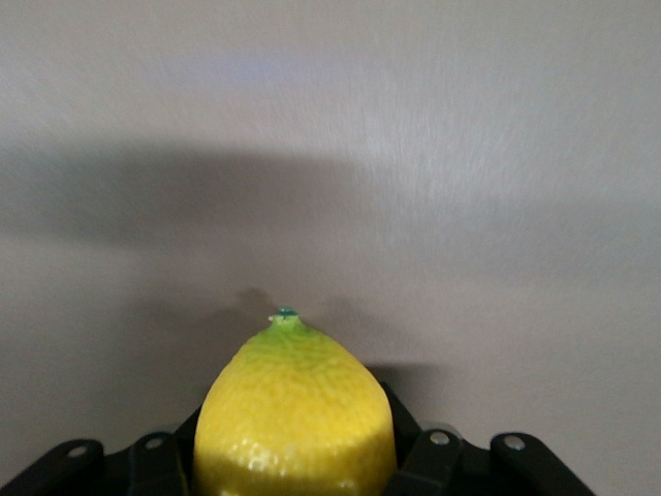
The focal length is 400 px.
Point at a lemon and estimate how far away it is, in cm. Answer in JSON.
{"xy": [294, 423], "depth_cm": 9.7}
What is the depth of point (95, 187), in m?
0.13
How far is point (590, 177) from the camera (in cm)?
14.6
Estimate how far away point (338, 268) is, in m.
0.14
